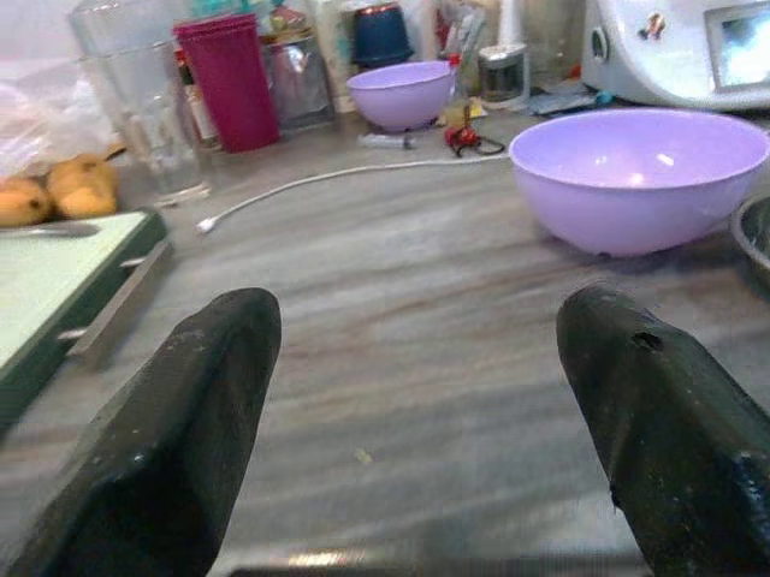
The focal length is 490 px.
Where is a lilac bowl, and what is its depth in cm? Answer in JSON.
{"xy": [400, 96], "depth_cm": 54.6}
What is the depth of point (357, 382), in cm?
23.1
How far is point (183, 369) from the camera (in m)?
0.066
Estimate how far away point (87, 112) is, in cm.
46.5
